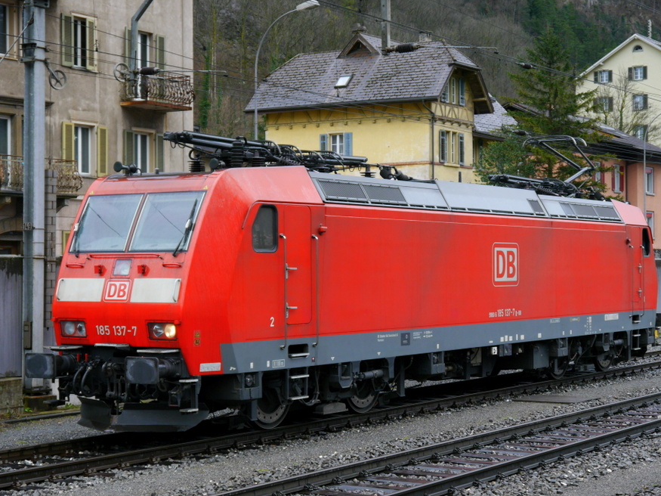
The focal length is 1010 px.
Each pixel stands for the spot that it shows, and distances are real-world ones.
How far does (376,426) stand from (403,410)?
109cm

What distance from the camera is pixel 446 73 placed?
42.6 meters

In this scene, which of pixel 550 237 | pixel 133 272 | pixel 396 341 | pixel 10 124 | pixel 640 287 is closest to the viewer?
pixel 133 272

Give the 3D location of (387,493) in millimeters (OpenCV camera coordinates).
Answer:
(525, 2269, 9357)

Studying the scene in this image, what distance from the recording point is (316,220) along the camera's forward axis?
41.7 feet

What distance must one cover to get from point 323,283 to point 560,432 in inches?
141

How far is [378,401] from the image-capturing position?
595 inches

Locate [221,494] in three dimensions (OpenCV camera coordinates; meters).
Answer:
(-0.95, 2.16, 8.85)

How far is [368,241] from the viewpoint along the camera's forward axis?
13595 mm

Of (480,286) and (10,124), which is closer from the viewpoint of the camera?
(480,286)

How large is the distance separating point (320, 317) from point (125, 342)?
2566 mm

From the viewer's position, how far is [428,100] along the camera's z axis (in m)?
42.4

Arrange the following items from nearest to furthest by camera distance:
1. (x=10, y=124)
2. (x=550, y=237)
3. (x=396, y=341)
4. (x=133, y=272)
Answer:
(x=133, y=272), (x=396, y=341), (x=550, y=237), (x=10, y=124)

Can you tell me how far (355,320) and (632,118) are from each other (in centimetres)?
6285

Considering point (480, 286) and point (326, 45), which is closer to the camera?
point (480, 286)

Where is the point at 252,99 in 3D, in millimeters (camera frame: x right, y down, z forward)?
(-3373, -6434, 44016)

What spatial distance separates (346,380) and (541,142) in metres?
17.7

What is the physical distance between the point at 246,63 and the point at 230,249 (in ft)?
159

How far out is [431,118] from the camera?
140ft

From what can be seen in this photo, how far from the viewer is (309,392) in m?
13.2

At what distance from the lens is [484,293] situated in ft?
52.9

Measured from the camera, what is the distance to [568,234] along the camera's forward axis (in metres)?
18.5

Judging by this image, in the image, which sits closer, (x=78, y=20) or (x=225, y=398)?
(x=225, y=398)
